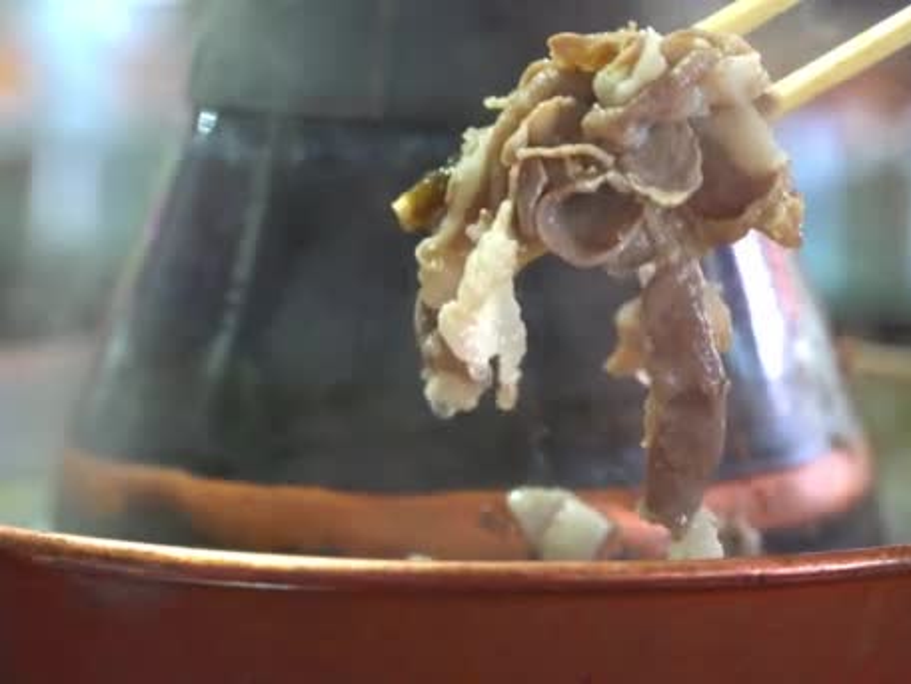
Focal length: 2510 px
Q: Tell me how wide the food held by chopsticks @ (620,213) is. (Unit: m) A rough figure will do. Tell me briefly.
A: Width-wise, the food held by chopsticks @ (620,213) comes in at 0.08 m.
